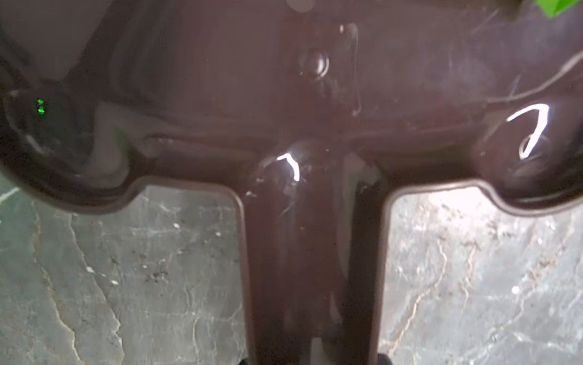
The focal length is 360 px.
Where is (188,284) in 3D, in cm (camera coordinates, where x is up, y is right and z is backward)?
(-3.5, -3.8, -13.9)

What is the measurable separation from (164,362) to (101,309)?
0.107 feet

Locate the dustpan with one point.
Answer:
[188, 35]

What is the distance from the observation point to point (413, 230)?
117mm

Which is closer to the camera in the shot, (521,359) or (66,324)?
(521,359)

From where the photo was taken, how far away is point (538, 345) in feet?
0.423

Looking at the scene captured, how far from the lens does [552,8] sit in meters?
0.061

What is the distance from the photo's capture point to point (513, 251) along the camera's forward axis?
0.379 ft

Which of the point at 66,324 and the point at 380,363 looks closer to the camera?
the point at 380,363

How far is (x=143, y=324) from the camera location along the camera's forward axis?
15.0 centimetres

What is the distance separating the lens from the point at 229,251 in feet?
0.427

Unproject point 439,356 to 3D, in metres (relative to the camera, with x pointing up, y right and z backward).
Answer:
(-0.062, 0.057, -0.137)

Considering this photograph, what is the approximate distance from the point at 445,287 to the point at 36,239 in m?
0.149

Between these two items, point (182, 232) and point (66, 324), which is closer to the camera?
point (182, 232)

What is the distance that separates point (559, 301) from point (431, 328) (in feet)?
0.145

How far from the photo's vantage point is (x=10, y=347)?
0.166 m

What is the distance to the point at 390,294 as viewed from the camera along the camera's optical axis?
5.06 inches

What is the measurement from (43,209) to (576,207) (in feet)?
0.583
